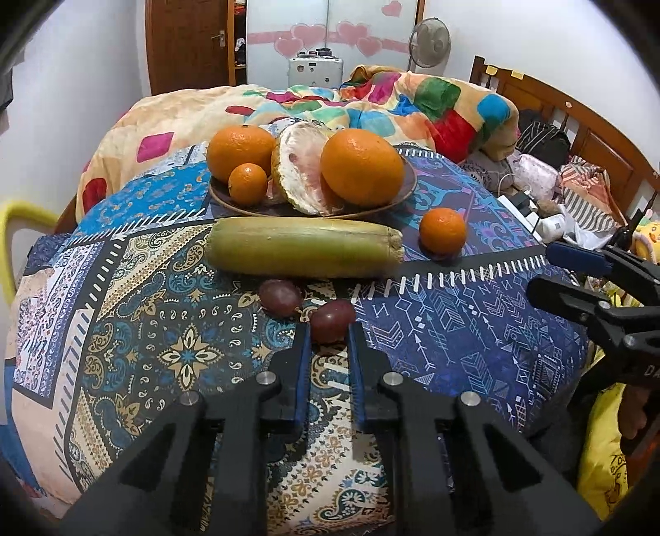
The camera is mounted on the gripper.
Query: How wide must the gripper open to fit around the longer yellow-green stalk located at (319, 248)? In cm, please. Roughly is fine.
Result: Just about 3 centimeters.
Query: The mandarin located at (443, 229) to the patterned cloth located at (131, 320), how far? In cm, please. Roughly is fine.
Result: roughly 22 centimeters
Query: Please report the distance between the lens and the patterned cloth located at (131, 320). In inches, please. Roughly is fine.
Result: Somewhere near 5 inches.
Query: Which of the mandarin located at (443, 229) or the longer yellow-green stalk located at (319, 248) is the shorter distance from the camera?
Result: That's the longer yellow-green stalk.
